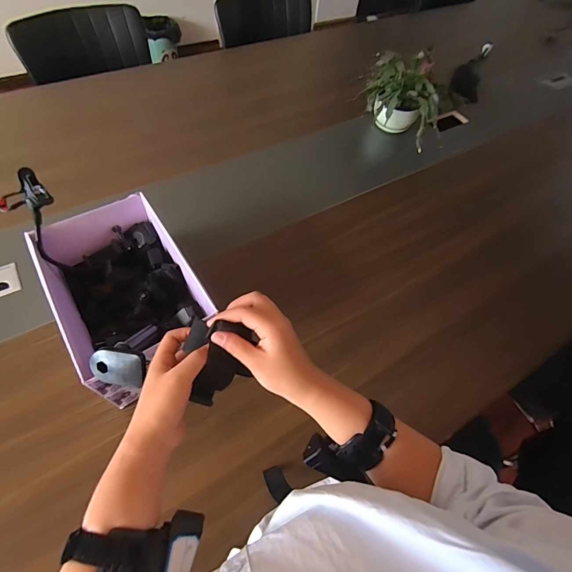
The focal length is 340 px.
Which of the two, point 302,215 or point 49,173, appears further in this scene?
point 49,173

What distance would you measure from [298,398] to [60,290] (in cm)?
49.8

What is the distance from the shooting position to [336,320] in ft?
2.533

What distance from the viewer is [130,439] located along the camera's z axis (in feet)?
1.009

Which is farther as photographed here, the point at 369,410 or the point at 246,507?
the point at 246,507

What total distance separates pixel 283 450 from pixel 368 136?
38.33 inches

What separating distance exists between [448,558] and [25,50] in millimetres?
1610

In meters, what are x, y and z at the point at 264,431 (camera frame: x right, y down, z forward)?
(-0.038, 0.256, 0.603)

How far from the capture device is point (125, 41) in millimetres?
1247

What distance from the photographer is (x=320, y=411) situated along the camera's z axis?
1.142ft

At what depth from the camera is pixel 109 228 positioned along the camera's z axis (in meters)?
0.687

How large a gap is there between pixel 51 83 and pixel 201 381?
4.655 feet

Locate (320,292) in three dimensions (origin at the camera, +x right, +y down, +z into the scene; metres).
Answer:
(0.082, 0.016, 0.801)

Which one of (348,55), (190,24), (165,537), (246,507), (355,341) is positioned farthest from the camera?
(190,24)

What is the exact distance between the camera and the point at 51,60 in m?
1.173

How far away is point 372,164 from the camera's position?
45.65 inches

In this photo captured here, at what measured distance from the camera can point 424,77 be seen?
0.931 metres

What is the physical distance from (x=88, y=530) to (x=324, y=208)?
681mm

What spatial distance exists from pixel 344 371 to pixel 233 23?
1390 mm

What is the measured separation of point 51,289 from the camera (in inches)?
22.10

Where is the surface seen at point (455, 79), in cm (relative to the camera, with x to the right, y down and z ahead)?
(60.5, -73.7, 122.3)

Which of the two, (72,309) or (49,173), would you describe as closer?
(72,309)

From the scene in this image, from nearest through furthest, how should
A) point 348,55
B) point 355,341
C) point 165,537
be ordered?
1. point 165,537
2. point 355,341
3. point 348,55
